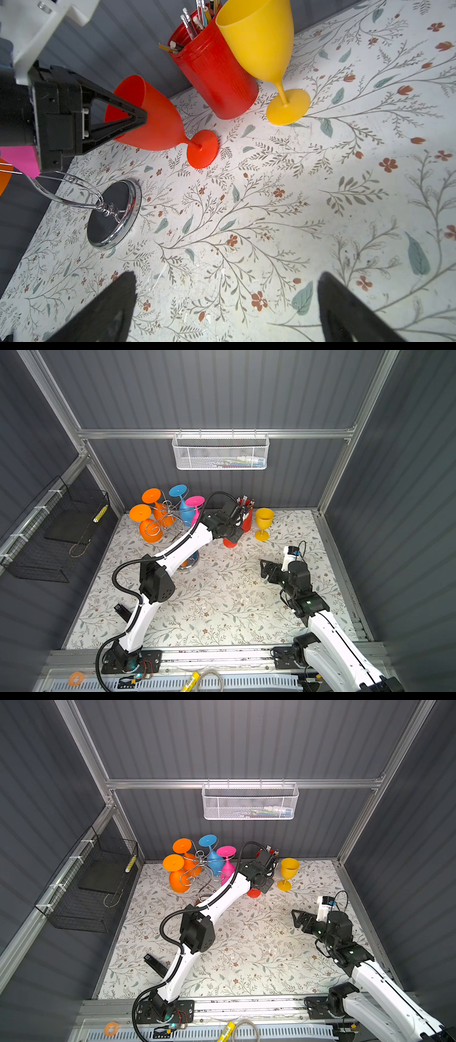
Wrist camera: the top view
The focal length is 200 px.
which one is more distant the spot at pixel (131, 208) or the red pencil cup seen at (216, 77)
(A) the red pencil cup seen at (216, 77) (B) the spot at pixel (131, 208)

(B)

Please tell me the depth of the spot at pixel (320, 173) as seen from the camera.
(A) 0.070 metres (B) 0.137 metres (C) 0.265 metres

(C)

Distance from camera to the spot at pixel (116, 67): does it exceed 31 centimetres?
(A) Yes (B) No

(A)

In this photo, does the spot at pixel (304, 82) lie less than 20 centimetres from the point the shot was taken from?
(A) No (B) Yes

(A)

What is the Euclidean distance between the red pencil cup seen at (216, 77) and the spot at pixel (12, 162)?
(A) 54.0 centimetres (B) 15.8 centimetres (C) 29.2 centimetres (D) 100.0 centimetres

(C)

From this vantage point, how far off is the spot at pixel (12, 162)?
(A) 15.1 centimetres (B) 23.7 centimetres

(B)

